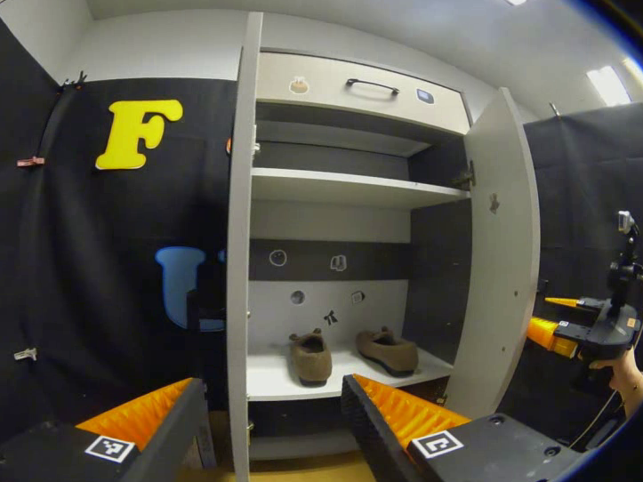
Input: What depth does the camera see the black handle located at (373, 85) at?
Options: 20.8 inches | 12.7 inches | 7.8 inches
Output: 20.8 inches
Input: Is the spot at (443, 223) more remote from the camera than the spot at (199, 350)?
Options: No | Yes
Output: No
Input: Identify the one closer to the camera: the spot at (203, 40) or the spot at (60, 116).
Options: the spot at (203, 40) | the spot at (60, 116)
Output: the spot at (60, 116)
